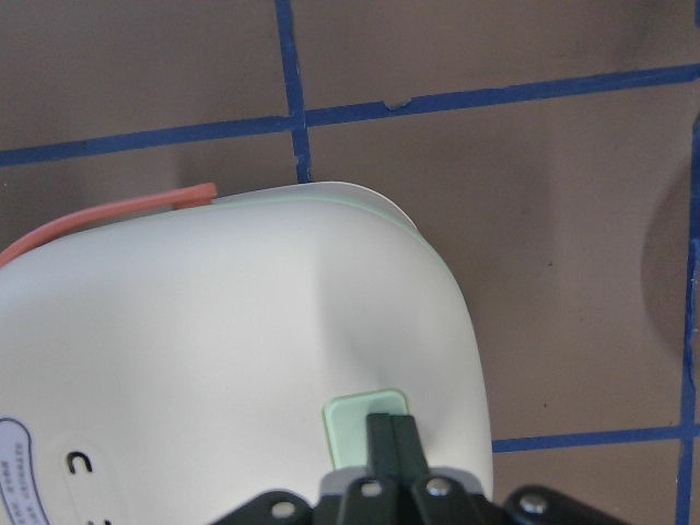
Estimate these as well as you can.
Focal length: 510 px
How long would a straight line from the surface at [183, 339] to the surface at [226, 424] be?
1) 1.5 centimetres 2) 3.0 centimetres
2
In this picture, how far from the camera is the surface at [183, 339]?
1) 9.8 centimetres 2) 6.2 centimetres 3) 15.4 centimetres 4) 3.9 centimetres
3
The surface at [32, 158] vs the surface at [294, 360]: is the first one farther from the camera?
1) No 2) Yes
2
